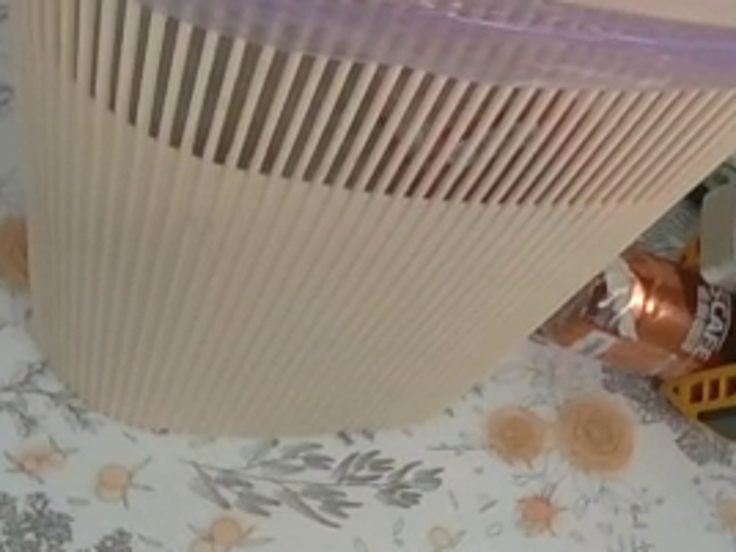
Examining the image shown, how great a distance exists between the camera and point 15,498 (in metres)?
0.421

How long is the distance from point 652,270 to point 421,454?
0.444ft

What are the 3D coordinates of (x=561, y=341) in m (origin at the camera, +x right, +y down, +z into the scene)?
(0.091, 0.031, 0.499)

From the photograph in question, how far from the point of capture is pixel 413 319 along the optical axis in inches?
14.35

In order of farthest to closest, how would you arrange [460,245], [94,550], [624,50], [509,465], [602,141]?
[509,465], [94,550], [460,245], [602,141], [624,50]

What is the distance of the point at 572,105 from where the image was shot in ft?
0.847

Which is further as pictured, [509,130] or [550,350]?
[550,350]

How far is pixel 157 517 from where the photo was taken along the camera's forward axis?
432 millimetres

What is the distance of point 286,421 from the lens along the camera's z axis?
444 mm

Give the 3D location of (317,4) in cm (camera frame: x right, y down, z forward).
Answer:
(-1.0, -5.5, 22.2)

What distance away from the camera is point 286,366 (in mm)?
390

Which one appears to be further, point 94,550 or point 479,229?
point 94,550

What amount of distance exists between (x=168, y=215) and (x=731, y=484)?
13.29 inches

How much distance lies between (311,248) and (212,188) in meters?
0.036

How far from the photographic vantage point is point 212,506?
1.441 feet

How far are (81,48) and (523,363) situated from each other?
1.008ft

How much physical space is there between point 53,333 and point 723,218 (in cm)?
26.5

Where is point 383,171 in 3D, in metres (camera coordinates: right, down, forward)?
(0.004, -0.026, 0.277)

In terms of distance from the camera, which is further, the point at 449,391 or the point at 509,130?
the point at 449,391

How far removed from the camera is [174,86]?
257 mm

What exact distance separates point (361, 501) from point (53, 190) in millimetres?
198

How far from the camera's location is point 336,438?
470mm

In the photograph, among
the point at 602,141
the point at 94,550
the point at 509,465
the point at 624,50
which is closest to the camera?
the point at 624,50
